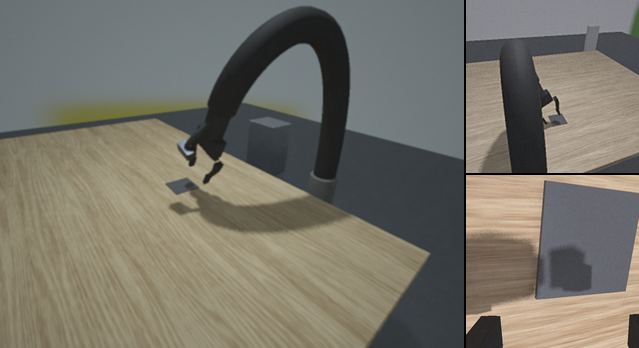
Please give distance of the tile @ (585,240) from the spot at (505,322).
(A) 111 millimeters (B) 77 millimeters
(B) 77 millimeters
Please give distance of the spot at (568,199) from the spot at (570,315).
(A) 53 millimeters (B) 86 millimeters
(B) 86 millimeters
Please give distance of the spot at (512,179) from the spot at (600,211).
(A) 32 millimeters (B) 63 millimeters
(B) 63 millimeters
